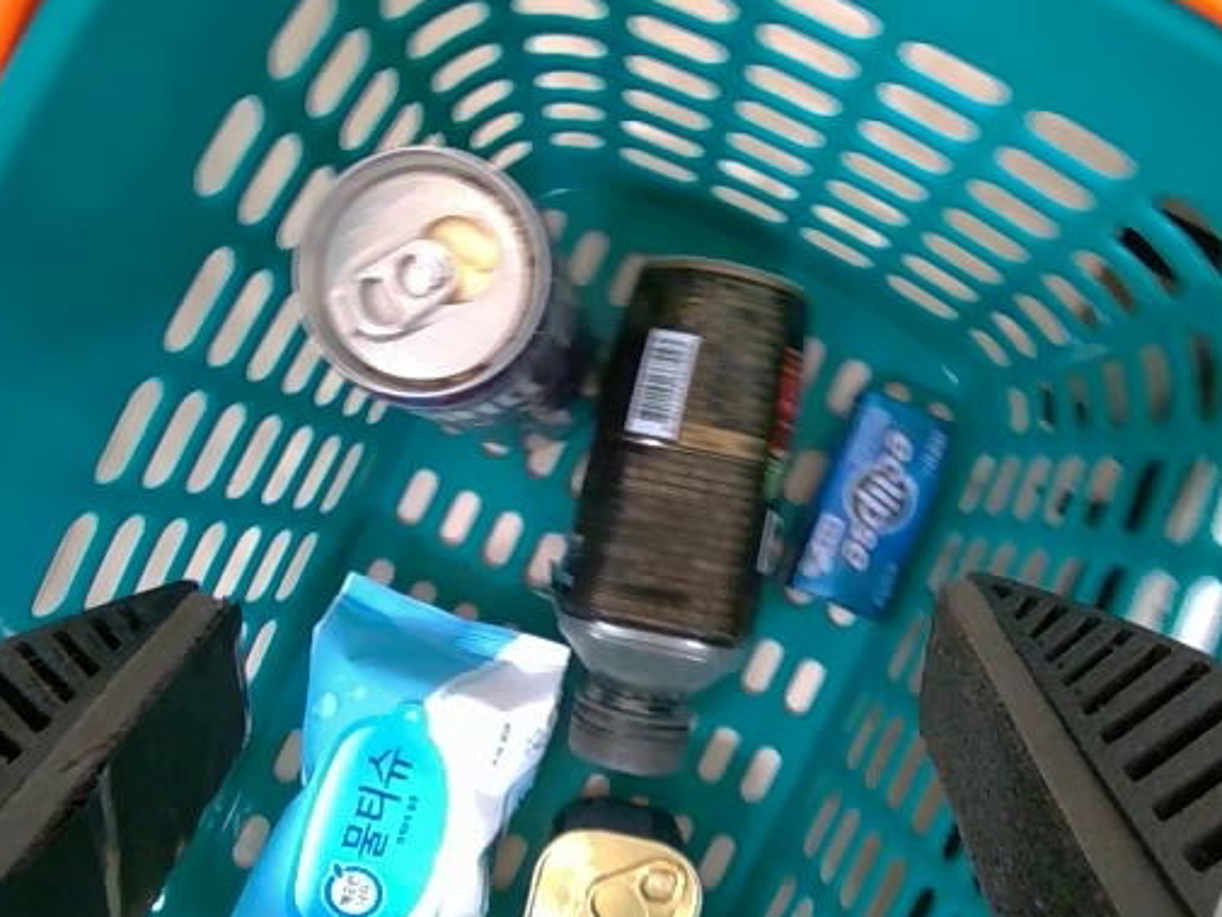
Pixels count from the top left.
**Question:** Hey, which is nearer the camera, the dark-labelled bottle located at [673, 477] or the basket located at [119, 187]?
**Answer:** the basket

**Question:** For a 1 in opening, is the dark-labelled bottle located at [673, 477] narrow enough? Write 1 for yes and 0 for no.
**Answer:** 0

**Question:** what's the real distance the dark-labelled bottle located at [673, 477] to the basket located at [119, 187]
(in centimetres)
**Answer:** 16.3 cm

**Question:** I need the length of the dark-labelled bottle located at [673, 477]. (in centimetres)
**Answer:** 16.5 cm

